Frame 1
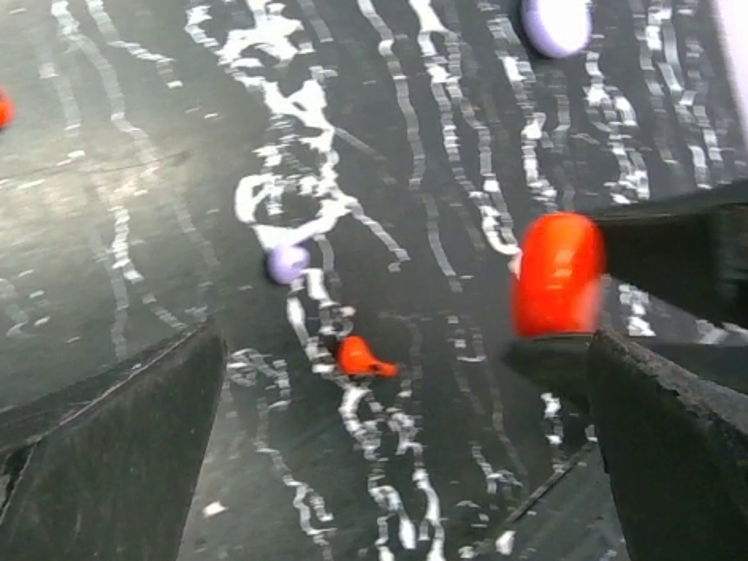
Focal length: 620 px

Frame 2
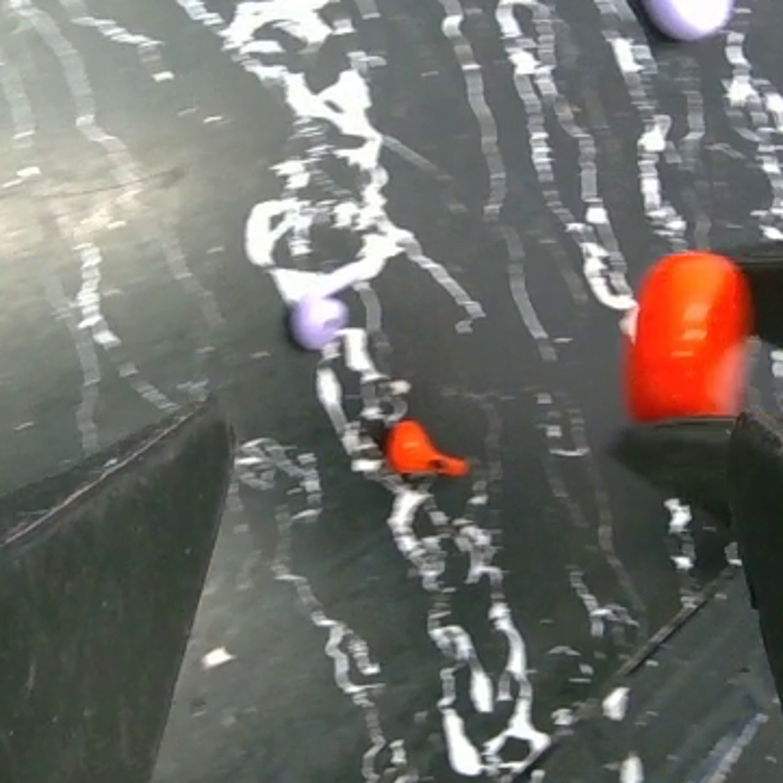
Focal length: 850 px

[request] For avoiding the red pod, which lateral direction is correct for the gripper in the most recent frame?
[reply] left
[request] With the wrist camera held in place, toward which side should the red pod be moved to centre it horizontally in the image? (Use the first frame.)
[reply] left
